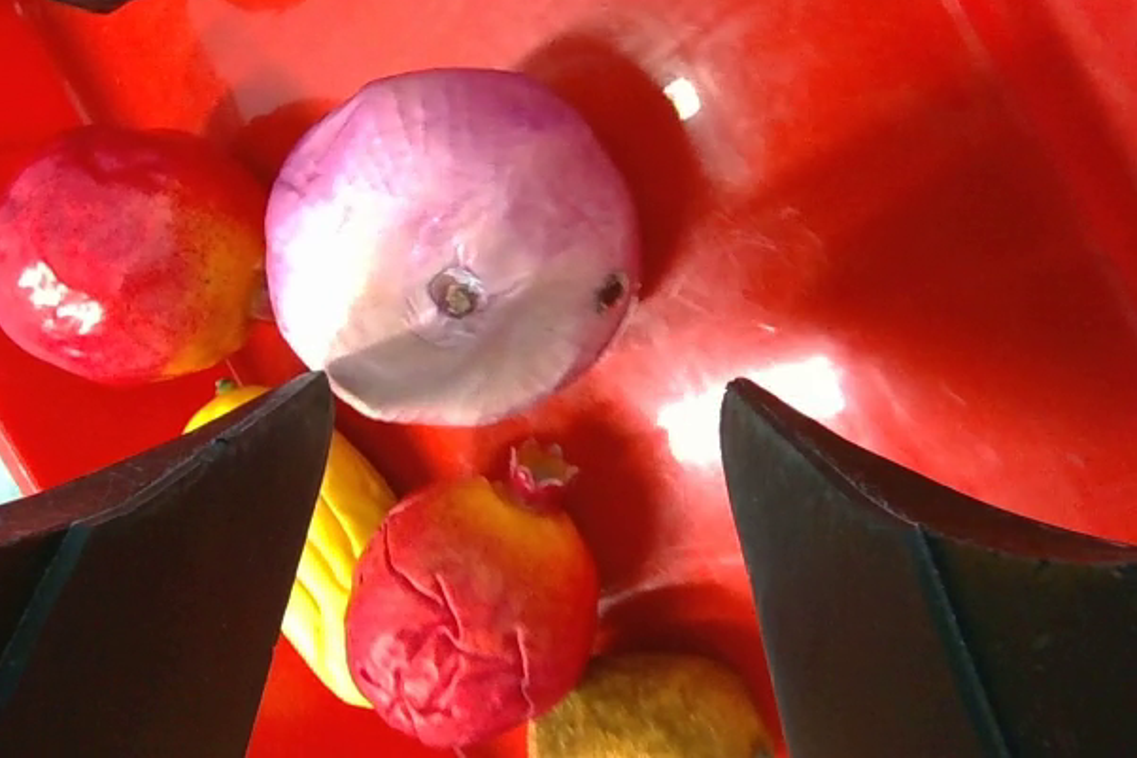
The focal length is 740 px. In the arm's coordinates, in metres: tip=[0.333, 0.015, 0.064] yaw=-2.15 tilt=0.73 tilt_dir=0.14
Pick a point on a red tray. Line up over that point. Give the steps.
Red tray: at (882, 157)
Going straight down, the gripper lands at: (521, 392)
Gap right in the image ≈ 0.055 m
Gap up in the image ≈ 0.044 m
Image right, in the arm's axes = (cos(yaw), sin(yaw)) = (cos(-2.15), sin(-2.15)) = (-0.547, -0.837)
Image up, in the arm's axes = (-sin(yaw), cos(yaw)) = (0.837, -0.547)
Move = gap right × image right + gap up × image up = 0.055 × (-0.547, -0.837) + 0.044 × (0.837, -0.547) = (0.007, -0.070) m
New position = tip + move = (0.333, 0.015) + (0.007, -0.070) = (0.340, -0.055) m
Length of the move = √(0.007² + (-0.070)²) = 0.070 m
Lined up to begin with (within 0.02 m)? 0.070 ≥ 0.02, so no
